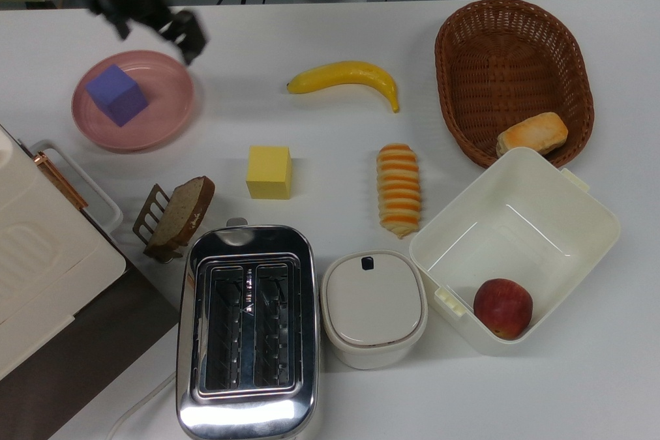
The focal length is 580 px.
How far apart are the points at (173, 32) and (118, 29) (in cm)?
9.4
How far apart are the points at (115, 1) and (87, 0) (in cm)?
10.6
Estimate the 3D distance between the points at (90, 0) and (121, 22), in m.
0.05
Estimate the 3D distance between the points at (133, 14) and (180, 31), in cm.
5.5
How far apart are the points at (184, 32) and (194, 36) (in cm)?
1.8
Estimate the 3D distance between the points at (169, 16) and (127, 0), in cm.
6.1
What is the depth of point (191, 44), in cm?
70.6
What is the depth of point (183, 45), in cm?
72.4
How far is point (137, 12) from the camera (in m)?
0.65
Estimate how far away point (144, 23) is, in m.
0.69
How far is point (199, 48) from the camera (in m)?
0.72
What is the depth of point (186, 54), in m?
0.75
